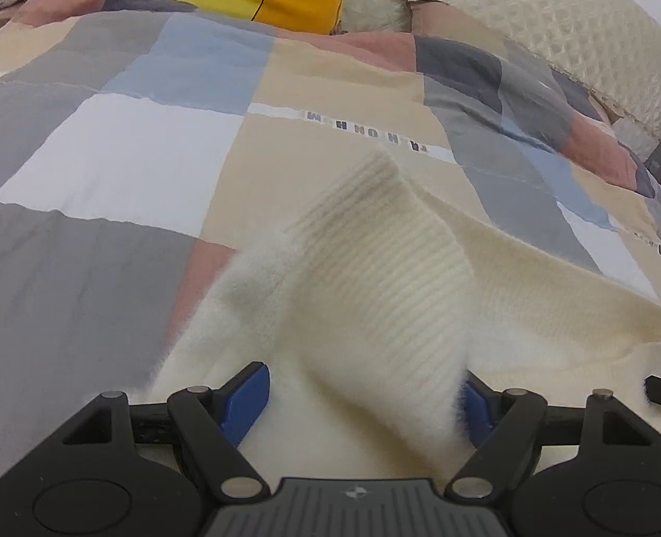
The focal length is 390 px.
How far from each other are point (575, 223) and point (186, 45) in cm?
58.4

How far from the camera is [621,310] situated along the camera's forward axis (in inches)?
8.29

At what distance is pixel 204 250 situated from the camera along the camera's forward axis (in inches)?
9.05

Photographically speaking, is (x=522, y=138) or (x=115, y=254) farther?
(x=522, y=138)

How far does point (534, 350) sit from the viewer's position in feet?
0.643

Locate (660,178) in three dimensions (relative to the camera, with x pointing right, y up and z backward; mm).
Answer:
(1297, 375, -1123)

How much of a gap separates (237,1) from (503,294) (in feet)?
2.423

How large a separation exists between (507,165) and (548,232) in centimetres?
14.6

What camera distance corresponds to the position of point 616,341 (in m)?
0.210

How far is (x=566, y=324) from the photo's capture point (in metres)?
0.205

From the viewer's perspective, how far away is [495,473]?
0.202 ft

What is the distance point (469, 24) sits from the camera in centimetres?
76.7

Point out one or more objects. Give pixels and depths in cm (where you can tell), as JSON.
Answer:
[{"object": "patchwork bed cover", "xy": [96, 151], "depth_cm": 26.7}, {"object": "cream knitted sweater", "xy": [385, 287]}]

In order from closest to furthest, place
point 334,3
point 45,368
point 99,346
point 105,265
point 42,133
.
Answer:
point 45,368 < point 99,346 < point 105,265 < point 42,133 < point 334,3

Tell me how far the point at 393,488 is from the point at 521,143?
692 millimetres

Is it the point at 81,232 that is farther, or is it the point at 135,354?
the point at 81,232

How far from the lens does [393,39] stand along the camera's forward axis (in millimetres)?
639

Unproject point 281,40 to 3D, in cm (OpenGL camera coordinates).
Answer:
(-8.2, 35.8, -54.2)
